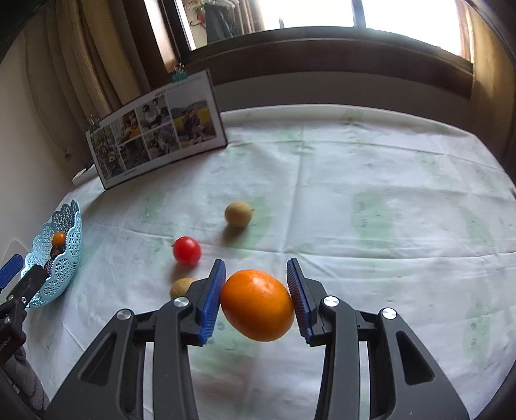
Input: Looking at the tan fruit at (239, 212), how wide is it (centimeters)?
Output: 2.6 centimeters or so.
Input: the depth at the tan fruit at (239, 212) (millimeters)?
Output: Somewhere near 184 millimeters.
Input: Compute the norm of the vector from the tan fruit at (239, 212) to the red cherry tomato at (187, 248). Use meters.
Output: I'd say 0.058 meters.
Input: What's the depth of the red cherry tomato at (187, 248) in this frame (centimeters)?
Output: It's 16.6 centimeters away.
